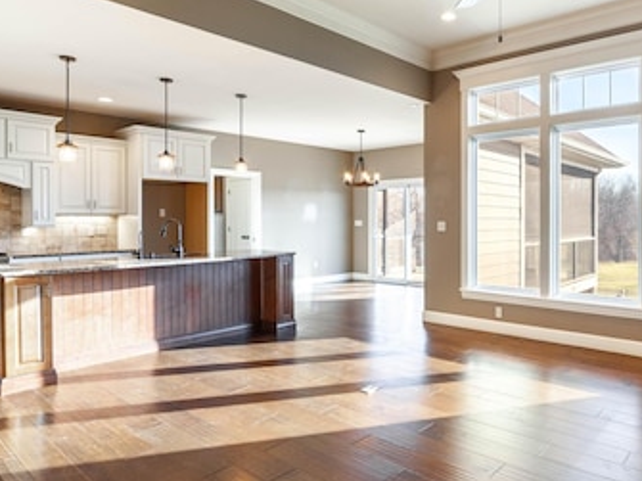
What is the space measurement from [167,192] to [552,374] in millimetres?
6439

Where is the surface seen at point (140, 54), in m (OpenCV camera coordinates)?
(-1.55, -1.70, 4.72)

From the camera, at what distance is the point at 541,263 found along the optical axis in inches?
195

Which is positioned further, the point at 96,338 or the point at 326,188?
the point at 326,188

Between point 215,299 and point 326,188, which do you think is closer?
point 215,299

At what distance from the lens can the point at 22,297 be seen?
449 cm

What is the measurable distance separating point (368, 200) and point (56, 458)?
8.08 meters

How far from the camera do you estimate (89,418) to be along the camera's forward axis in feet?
12.0

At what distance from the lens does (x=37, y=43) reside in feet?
15.0

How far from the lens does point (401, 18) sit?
4791 millimetres

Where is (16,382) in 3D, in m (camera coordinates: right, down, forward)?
(-2.27, 1.09, 4.37)

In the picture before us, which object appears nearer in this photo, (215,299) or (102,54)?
(102,54)

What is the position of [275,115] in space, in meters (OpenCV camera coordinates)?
(-0.58, -1.84, 7.26)

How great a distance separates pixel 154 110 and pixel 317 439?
5.53 meters

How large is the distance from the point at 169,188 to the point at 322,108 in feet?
10.0

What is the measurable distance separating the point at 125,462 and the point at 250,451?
2.14ft

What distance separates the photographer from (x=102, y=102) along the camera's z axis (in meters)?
6.82

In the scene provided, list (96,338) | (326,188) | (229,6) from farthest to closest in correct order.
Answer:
1. (326,188)
2. (96,338)
3. (229,6)

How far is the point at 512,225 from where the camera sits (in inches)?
212

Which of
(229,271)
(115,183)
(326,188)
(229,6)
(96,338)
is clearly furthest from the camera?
(326,188)

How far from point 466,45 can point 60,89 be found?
15.6 ft

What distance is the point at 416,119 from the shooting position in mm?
7059

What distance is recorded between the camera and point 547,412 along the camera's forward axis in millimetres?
3112
